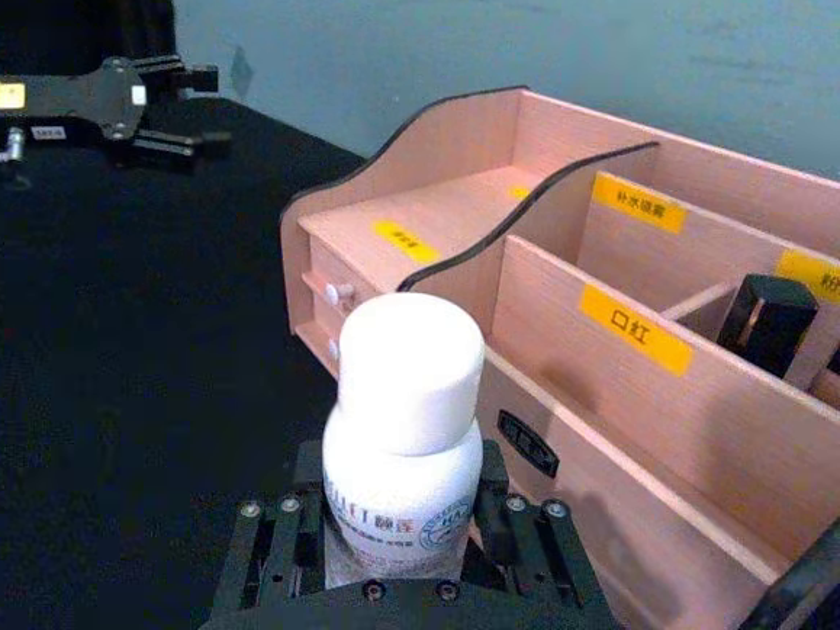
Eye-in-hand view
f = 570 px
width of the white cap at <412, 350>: 3.1 centimetres
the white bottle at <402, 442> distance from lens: 12.6 centimetres
